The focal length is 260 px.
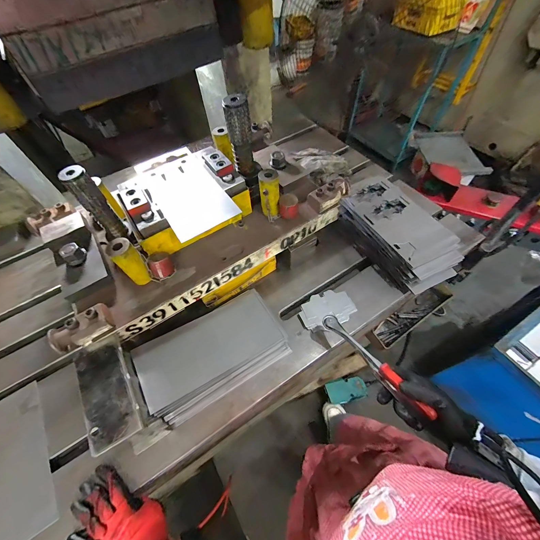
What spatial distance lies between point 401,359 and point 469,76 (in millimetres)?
2287

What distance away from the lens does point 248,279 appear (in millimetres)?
593

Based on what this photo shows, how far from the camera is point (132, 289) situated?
49.7 cm

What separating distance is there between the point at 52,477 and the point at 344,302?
0.63 meters

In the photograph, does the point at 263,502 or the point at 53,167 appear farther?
the point at 53,167

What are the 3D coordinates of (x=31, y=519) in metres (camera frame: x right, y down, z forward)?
(-0.398, 0.416, 0.437)

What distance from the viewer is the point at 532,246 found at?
1.06m

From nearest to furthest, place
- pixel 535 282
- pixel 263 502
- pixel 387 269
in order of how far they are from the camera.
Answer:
pixel 387 269, pixel 263 502, pixel 535 282

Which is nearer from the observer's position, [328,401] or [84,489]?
[84,489]

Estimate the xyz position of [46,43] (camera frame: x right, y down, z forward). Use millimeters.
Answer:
(-221, -224, 253)

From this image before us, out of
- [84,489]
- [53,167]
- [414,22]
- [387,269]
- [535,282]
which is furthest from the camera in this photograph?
[414,22]

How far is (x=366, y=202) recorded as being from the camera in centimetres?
66.8

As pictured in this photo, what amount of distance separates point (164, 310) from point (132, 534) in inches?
12.96

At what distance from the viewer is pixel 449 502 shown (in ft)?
0.70

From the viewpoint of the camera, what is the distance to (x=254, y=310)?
0.55 meters

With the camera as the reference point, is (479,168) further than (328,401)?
Yes

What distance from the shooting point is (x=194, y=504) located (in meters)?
1.15

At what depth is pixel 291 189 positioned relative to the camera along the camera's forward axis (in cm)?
58.9

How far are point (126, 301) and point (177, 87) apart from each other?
1950 mm

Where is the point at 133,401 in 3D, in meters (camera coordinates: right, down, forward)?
(-0.206, 0.199, 0.393)

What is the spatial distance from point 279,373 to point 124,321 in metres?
0.31

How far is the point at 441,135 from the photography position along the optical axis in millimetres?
2003
